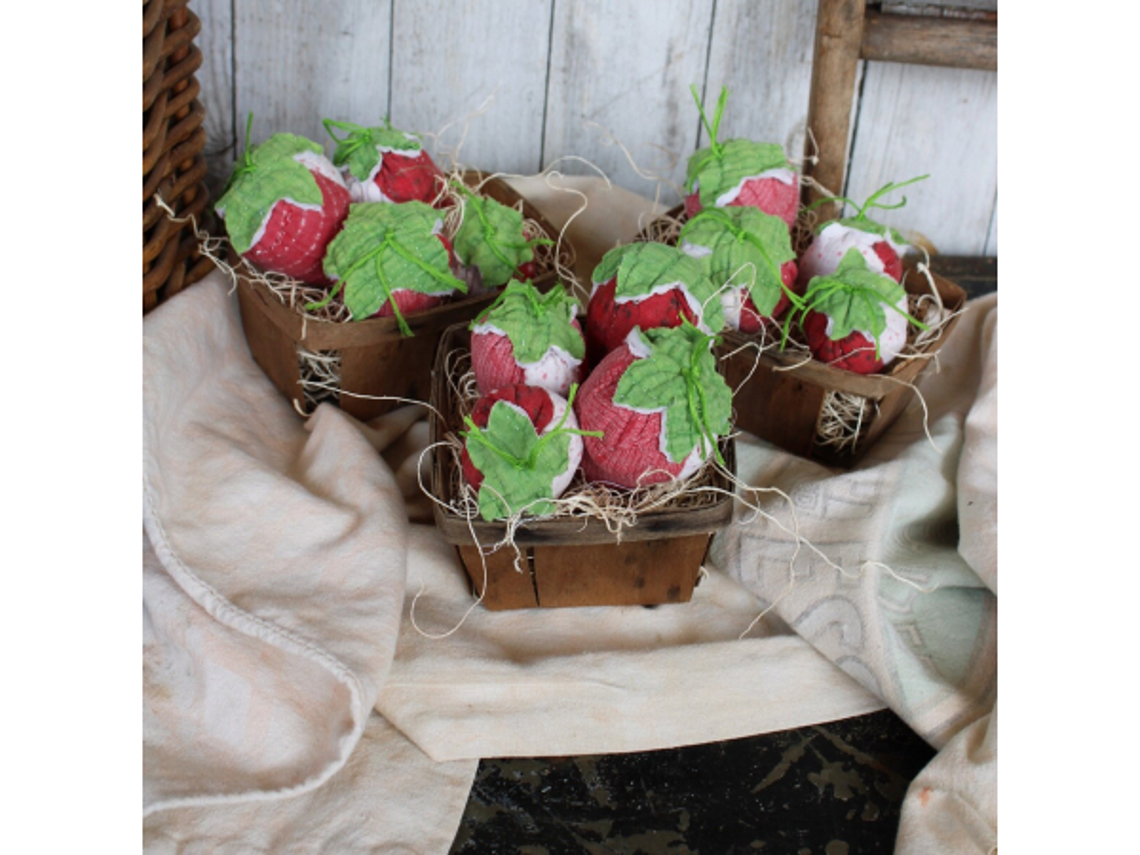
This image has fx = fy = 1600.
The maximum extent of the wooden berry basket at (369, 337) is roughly 15 cm.
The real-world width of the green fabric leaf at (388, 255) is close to 5 cm.
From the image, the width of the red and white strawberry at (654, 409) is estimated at 6 cm.
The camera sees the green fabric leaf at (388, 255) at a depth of 72 cm.
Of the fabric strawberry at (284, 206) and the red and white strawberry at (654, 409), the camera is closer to the red and white strawberry.
